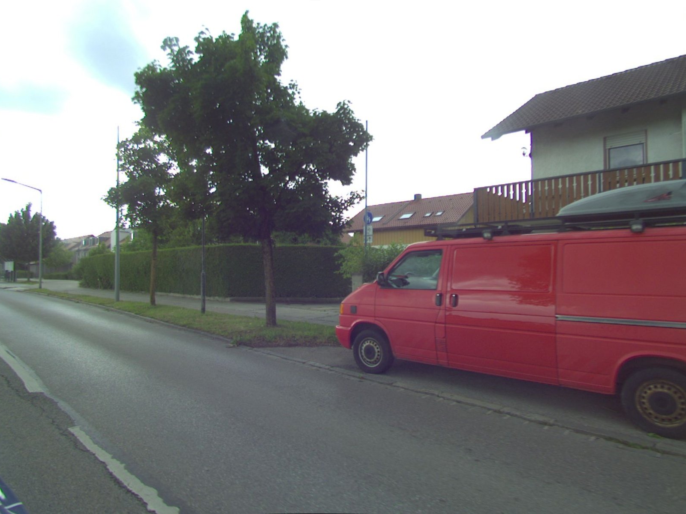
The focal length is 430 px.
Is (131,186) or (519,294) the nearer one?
(519,294)

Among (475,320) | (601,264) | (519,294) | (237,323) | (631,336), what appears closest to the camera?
(631,336)

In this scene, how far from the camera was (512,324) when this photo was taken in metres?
4.77

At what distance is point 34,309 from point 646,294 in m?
17.9

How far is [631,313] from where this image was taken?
162 inches

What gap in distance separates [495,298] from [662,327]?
1483mm

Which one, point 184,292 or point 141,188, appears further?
point 184,292

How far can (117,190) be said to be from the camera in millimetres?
13524

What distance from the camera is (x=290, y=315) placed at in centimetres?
1271

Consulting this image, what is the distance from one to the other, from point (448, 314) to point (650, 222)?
218 centimetres

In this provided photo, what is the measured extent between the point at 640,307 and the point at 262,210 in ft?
23.0

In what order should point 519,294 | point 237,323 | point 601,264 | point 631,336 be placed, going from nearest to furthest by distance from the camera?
1. point 631,336
2. point 601,264
3. point 519,294
4. point 237,323

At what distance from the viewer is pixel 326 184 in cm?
931

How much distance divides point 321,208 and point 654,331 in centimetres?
571

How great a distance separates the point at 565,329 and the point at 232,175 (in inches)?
258

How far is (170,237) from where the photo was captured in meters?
14.5

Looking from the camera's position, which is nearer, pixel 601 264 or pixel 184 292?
pixel 601 264

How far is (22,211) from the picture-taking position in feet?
124

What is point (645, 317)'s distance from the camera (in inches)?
160

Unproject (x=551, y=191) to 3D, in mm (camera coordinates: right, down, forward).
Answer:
(6101, -1874, 12971)

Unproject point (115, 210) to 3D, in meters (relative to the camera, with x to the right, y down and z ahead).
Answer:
(-7.54, -1.51, 13.74)

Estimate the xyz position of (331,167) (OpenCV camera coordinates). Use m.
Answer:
(-0.24, -1.71, 8.37)

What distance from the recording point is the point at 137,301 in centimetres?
1761
